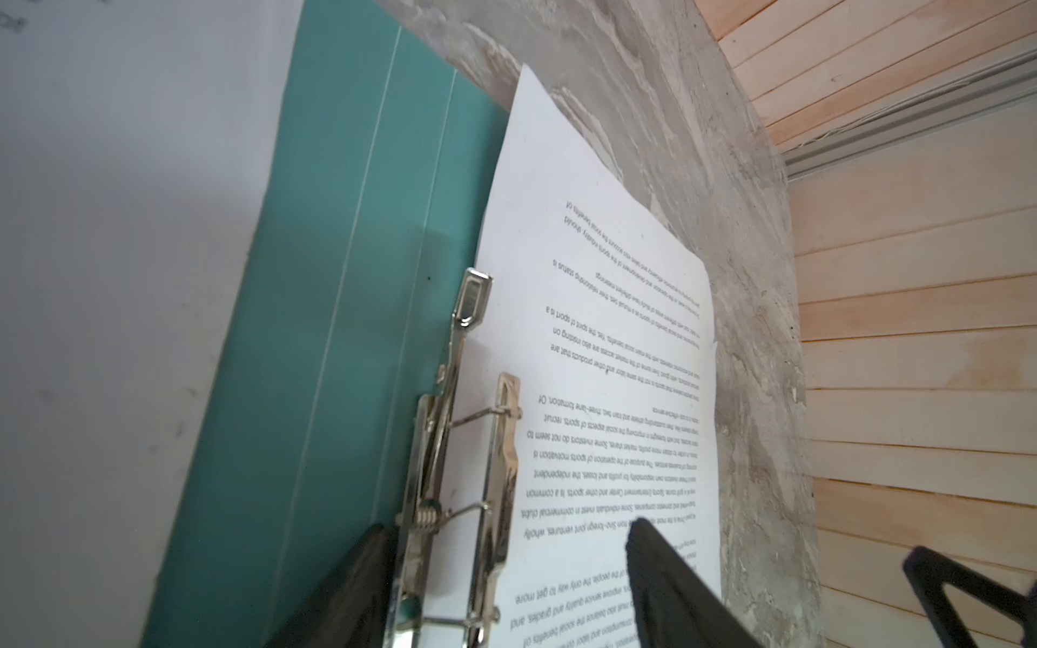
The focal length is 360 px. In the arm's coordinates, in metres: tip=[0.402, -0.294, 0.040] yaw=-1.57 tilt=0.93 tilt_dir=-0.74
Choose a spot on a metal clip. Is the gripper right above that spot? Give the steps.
Metal clip: pixel (423, 518)
Going straight down, the gripper lands at: (494, 538)
Error right in the picture: about -0.016 m
Error up in the picture: about 0.006 m
Picture right, in the arm's axes = (cos(yaw), sin(yaw)) = (cos(-1.57), sin(-1.57)) = (0.001, -1.000)
Picture up, in the arm's axes = (-sin(yaw), cos(yaw)) = (1.000, 0.001)
Move = error right * picture right + error up * picture up = -0.016 * (0.001, -1.000) + 0.006 * (1.000, 0.001) = (0.006, 0.016) m
Target = tip + move = (0.402, -0.294) + (0.006, 0.016) = (0.408, -0.278) m
Distance to move = sqrt(0.006^2 + 0.016^2) = 0.017 m
Lined up (within 0.02 m)? 0.017 < 0.02, so yes
